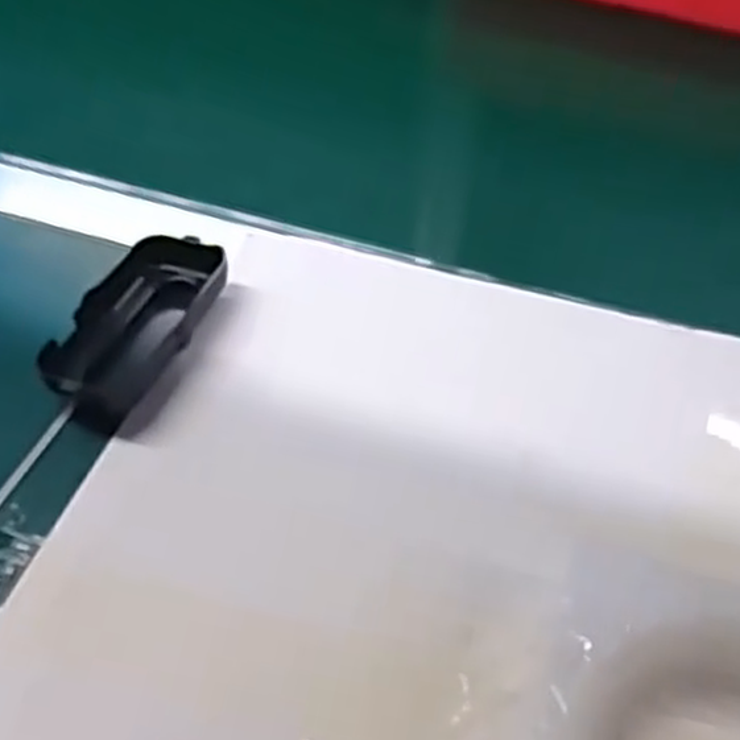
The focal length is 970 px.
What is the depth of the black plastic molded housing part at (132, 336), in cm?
47.8
